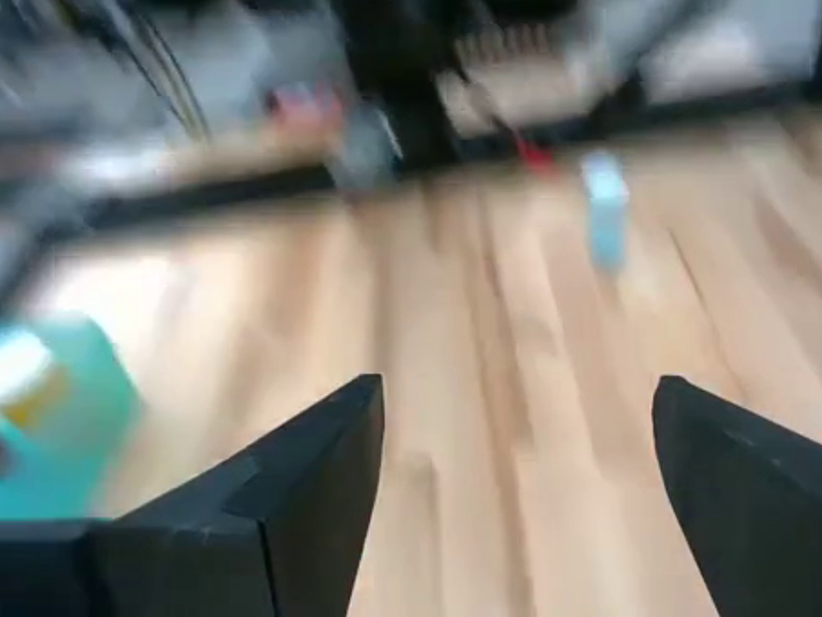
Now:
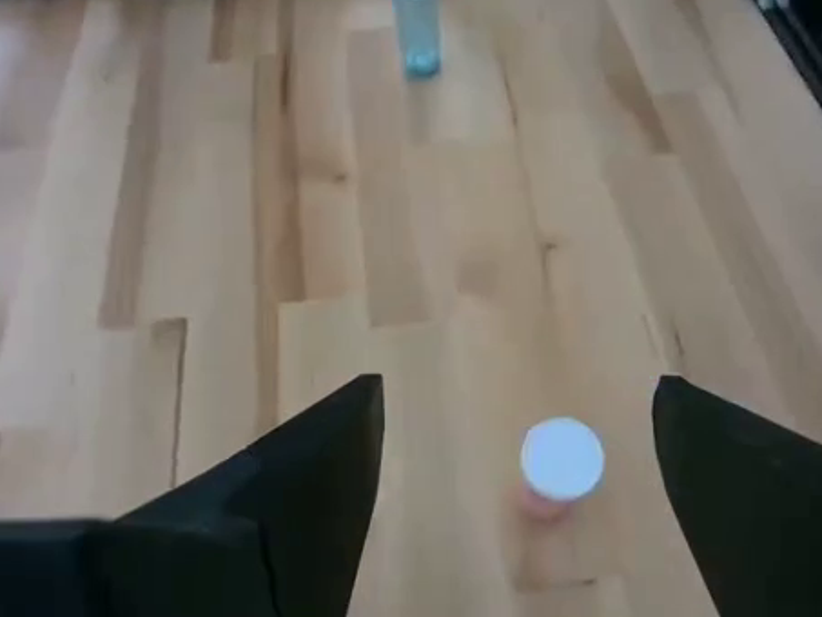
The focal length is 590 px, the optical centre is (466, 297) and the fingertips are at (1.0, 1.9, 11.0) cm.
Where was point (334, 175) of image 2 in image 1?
[547, 348]
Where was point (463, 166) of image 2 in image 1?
[660, 334]
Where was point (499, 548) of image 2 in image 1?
out of view
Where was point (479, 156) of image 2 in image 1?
[674, 326]
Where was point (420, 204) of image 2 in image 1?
[626, 368]
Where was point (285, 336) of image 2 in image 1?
[522, 478]
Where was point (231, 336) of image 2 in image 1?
[475, 483]
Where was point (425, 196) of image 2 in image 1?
[630, 362]
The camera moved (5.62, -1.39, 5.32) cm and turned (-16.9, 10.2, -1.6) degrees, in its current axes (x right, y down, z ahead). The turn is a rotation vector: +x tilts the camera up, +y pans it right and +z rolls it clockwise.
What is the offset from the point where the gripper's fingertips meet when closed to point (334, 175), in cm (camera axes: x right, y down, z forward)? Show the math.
In image 1: (547, 348)
Lens distortion: small
With the camera's turn undone = (547, 348) rotated by (16.9, -10.2, 1.6) degrees = (442, 173)
Shift in x = 442 - 334 = 108 px
Pixels from centre = 442 - 466 = -24 px
Depth = (focal length * move right - pixels from centre * move ahead) / shift = (590 * 5.62 - (-24) * 5.32) / 108 = (3315.8 - (-127.68)) / 108 = 3443.48 / 108 = 31.9 cm
Right of the camera = (x - centre x) * depth / focal length = (334 - 466) * 31.9 / 590 = -7.1 cm
Down from the camera = (y - centre y) * depth / focal length = (175 - 297) * 31.9 / 590 = -6.6 cm
From the fingertips = (right, down, depth) - fingertips = (-7.1, -6.6, 31.9) - (1.0, 1.9, 11.0) = (-8.1, -8.5, 20.9) cm
Would the fingertips close on that exact spot? no
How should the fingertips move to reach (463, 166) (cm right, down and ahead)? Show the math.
In image 1: (660, 334)
Lens distortion: small
With the camera's turn undone = (660, 334) rotated by (16.9, -10.2, 1.6) degrees = (553, 163)
Shift in x = 553 - 463 = 90 px
Pixels from centre = 553 - 466 = 87 px
Depth = (focal length * move right - pixels from centre * move ahead) / shift = (590 * 5.62 - 87 * 5.32) / 90 = (3315.8 - 462.84) / 90 = 2852.96 / 90 = 31.7 cm
Right of the camera = (x - centre x) * depth / focal length = (463 - 466) * 31.7 / 590 = -0.2 cm
Down from the camera = (y - centre y) * depth / focal length = (166 - 297) * 31.7 / 590 = -7.0 cm
From the fingertips = (right, down, depth) - fingertips = (-0.2, -7.0, 31.7) - (1.0, 1.9, 11.0) = (-1.2, -8.9, 20.7) cm
Would the fingertips close on that exact spot? no
